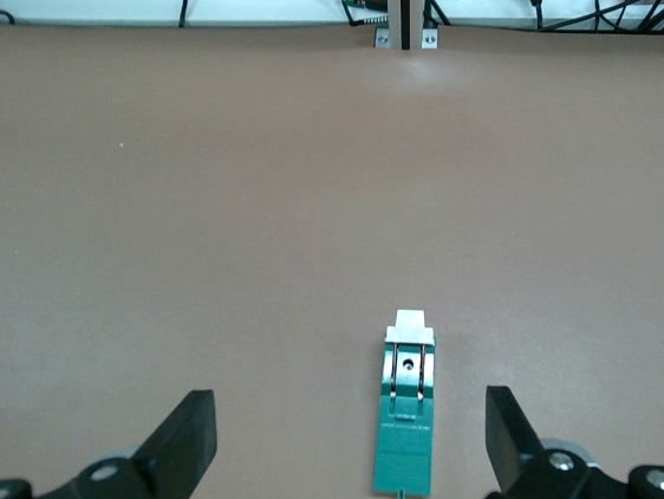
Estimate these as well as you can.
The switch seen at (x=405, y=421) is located 21 cm from the end effector's fingertips.
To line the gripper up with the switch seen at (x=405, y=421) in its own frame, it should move 3 cm right and 10 cm down.
